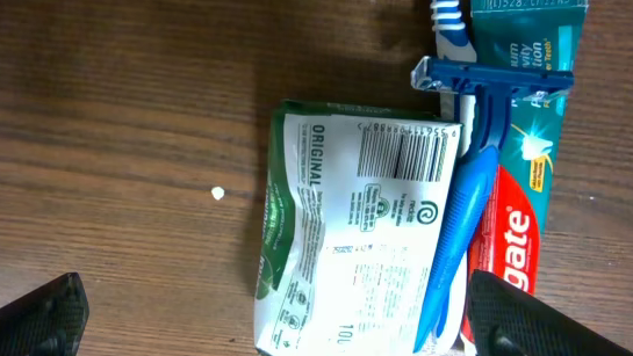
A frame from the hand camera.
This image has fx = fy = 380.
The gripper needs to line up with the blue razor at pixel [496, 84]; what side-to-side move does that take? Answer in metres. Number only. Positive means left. -0.066
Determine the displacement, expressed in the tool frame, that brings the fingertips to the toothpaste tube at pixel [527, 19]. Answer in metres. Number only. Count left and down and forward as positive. (-0.082, -0.062, 0.055)
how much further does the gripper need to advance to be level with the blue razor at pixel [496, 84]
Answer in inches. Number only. 1.4
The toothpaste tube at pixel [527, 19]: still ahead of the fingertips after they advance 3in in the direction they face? No
